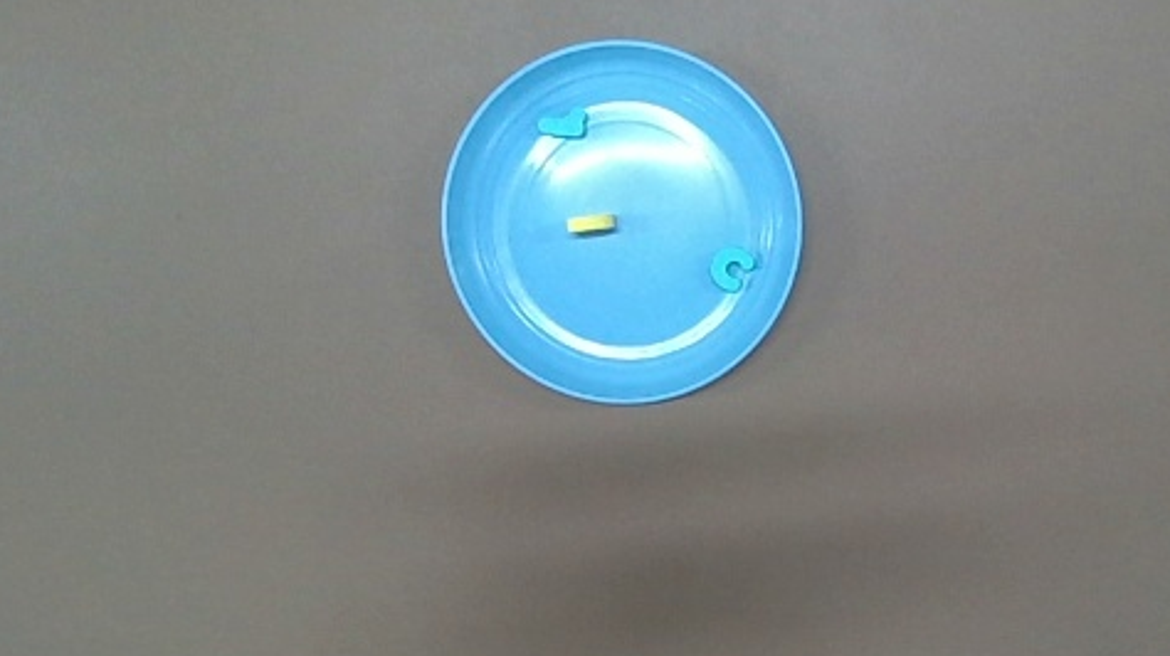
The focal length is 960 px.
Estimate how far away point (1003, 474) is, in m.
0.577
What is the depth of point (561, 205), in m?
0.538
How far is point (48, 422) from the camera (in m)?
0.554
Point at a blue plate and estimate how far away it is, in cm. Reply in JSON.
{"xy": [623, 218], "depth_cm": 54.1}
